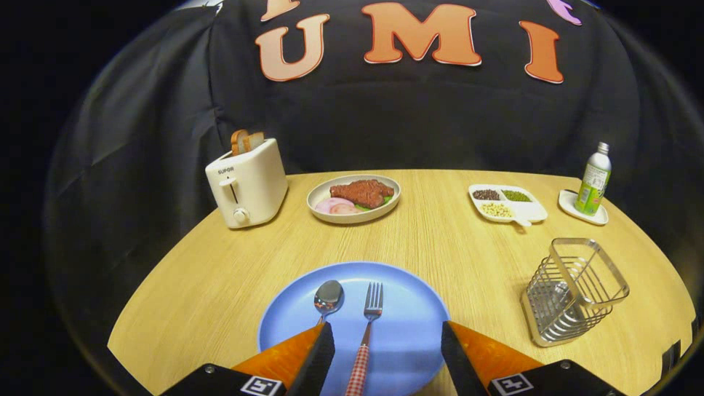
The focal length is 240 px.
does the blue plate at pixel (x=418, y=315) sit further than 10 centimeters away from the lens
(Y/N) Y
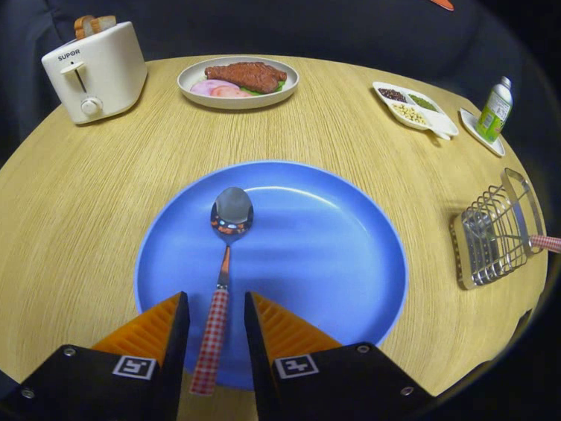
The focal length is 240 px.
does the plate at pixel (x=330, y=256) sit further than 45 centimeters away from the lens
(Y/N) N
